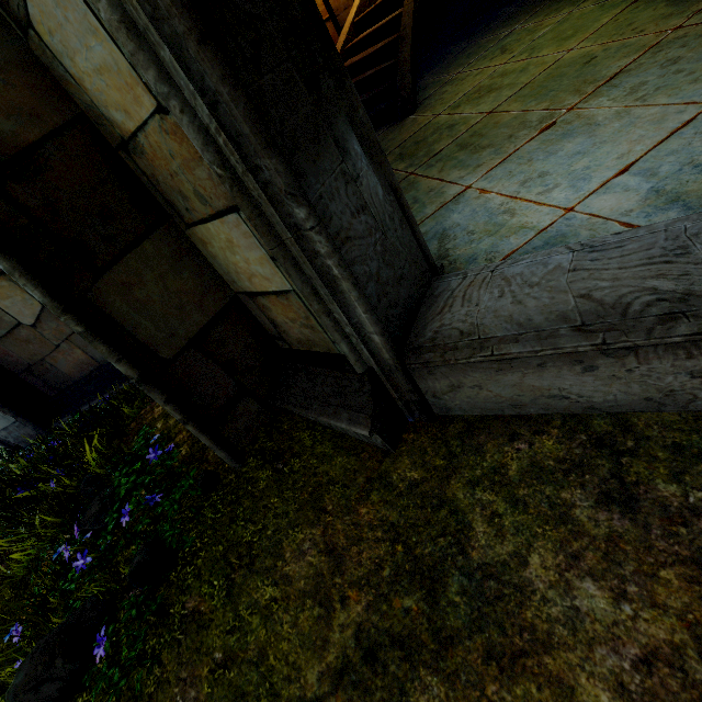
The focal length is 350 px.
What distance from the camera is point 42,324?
401 centimetres

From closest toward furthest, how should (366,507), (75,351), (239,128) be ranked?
(239,128) < (366,507) < (75,351)

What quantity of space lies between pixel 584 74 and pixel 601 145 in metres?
1.55

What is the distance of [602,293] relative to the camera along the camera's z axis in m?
1.49

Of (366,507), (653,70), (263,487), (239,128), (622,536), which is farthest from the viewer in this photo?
(653,70)

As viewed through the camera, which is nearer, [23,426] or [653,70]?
[653,70]

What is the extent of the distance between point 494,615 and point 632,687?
1.39 feet

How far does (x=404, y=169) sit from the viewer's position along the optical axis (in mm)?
4281

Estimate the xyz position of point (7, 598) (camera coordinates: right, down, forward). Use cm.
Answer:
(-257, 185, 263)

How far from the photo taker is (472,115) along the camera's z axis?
4254 millimetres

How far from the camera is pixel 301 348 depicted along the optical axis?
2342mm

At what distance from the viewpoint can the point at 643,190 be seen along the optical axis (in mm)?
2098

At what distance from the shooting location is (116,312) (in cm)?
181

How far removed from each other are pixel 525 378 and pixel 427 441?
674mm

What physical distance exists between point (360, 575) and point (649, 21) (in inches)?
215

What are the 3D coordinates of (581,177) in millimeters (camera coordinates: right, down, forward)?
(1623, -1222, 2467)

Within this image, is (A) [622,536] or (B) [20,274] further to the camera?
(B) [20,274]

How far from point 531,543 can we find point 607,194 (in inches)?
84.2

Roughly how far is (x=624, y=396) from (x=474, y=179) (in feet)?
8.03

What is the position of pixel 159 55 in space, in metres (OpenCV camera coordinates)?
(-0.58, -0.90, 1.07)

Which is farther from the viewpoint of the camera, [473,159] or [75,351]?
[75,351]

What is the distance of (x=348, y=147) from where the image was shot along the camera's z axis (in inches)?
60.5

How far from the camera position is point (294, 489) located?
211 cm
